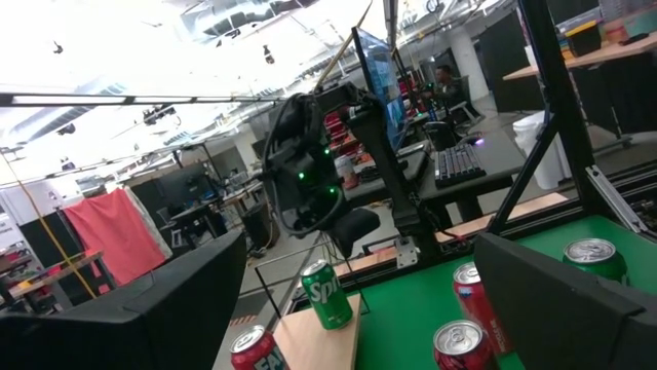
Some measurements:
Could you tell me how far to the left or right the red cola can at (462, 343) is from the fingers?
right by 13.2 cm
Could you tell me how far to the left or right the red Coca-Cola can at (468, 287) is from the fingers?
right by 17.9 cm
need the TCP aimed at the red Coca-Cola can at (468, 287), camera frame up or down?
down
From this vantage point, how far off is the red Coca-Cola can at (468, 287)?
45.9 cm
My hand camera: how far up or down to the red cola can at (462, 343) from my aim?
down by 22.6 cm
